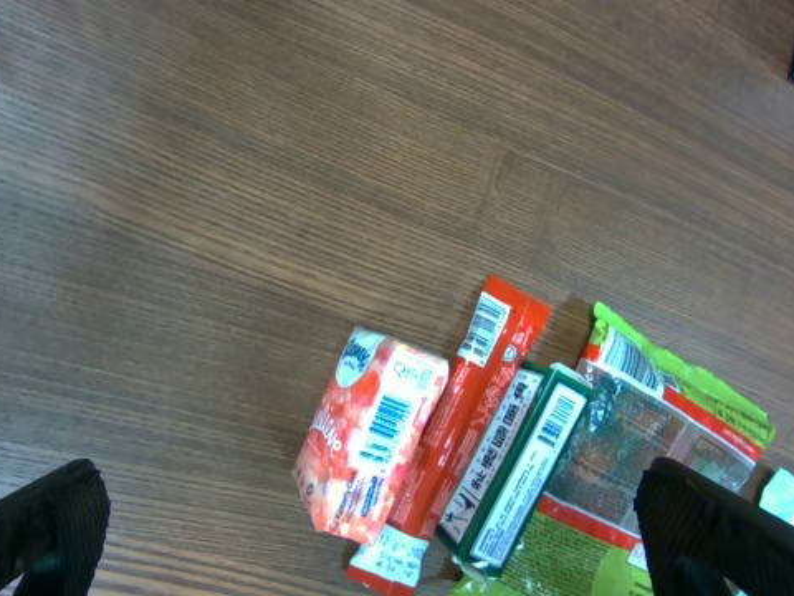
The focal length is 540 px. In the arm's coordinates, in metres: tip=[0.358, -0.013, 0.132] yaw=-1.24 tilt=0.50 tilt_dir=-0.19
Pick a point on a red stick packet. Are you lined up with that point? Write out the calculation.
Red stick packet: pixel (511, 315)
Spot straight below the gripper: (284, 366)
Error right in the image ~ 0.105 m
Error up in the image ~ 0.022 m
Image right, in the arm's axes = (cos(yaw), sin(yaw)) = (cos(-1.24), sin(-1.24)) = (0.325, -0.946)
Image up, in the arm's axes = (-sin(yaw), cos(yaw)) = (0.946, 0.325)
Move = error right * image right + error up * image up = 0.105 * (0.325, -0.946) + 0.022 * (0.946, 0.325) = (0.055, -0.092) m
Goal = tip + move = (0.358, -0.013) + (0.055, -0.092) = (0.413, -0.105) m
Distance to move = sqrt(0.055**2 + (-0.092)**2) = 0.107 m
Lined up (within 0.02 m)? 0.107 >= 0.02, so no
